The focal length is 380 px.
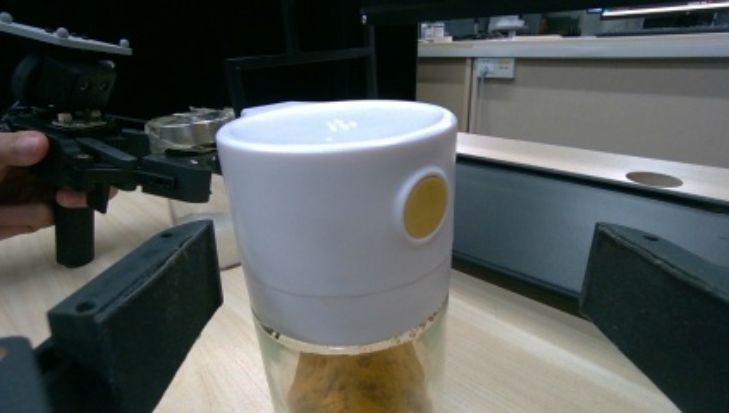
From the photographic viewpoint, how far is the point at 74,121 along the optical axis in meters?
0.278

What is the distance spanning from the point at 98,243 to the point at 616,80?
1.652 m

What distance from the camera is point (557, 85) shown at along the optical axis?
150.7cm

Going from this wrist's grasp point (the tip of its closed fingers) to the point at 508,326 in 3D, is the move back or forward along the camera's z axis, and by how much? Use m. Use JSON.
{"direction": "forward", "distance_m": 0.110}

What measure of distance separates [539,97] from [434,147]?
5.641 ft

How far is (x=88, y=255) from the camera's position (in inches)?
12.04

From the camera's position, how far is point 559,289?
0.243 metres

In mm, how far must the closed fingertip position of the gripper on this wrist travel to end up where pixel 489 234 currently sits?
229

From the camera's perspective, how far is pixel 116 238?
347 millimetres

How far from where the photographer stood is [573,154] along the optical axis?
52.3 centimetres

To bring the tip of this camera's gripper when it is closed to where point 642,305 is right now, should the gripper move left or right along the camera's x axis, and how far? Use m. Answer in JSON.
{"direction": "right", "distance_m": 0.048}

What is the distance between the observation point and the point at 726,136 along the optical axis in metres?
1.243

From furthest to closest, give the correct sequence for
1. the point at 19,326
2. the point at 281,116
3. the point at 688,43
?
the point at 688,43 → the point at 19,326 → the point at 281,116

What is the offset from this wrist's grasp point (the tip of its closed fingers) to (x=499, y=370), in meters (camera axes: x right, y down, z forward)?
(0.062, 0.079, 0.081)

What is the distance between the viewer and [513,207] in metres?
0.364

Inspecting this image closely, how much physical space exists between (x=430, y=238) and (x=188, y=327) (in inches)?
2.19

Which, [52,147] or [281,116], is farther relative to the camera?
[52,147]

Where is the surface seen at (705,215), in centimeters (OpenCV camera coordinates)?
(30.3, 0.9, 32.9)

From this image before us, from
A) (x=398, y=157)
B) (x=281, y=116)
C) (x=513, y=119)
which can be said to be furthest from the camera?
(x=513, y=119)

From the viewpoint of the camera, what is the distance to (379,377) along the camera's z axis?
3.71 inches

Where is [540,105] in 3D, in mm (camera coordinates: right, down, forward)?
(750, -426, 1578)

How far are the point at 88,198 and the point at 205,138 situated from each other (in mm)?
96

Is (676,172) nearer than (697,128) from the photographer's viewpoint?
Yes

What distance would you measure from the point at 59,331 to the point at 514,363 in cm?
20.0

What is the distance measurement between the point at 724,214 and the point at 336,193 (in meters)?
0.415

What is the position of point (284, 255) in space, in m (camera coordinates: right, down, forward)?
(-0.017, 0.011, 0.082)

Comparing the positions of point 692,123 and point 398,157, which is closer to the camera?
point 398,157
